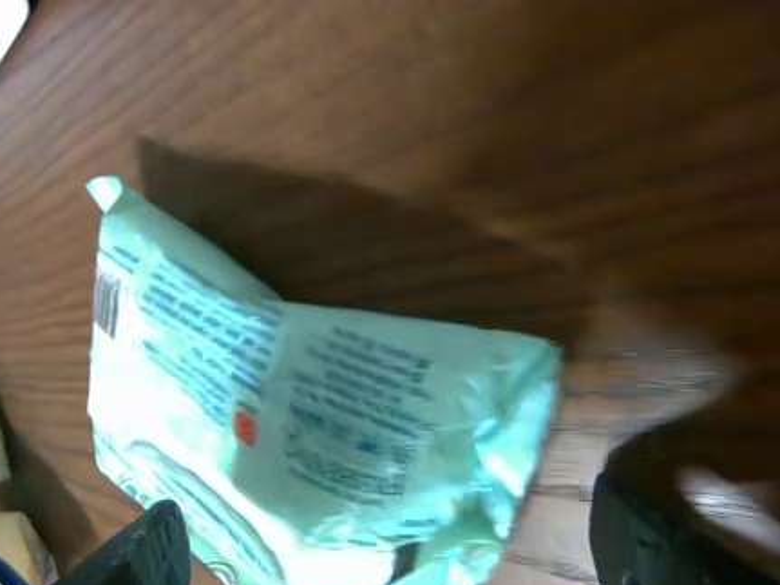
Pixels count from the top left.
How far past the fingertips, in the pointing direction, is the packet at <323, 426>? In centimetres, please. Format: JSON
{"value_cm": 1.7}
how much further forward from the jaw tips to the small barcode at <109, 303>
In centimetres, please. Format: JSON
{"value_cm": 5.8}
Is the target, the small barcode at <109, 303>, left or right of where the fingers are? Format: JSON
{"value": "left"}
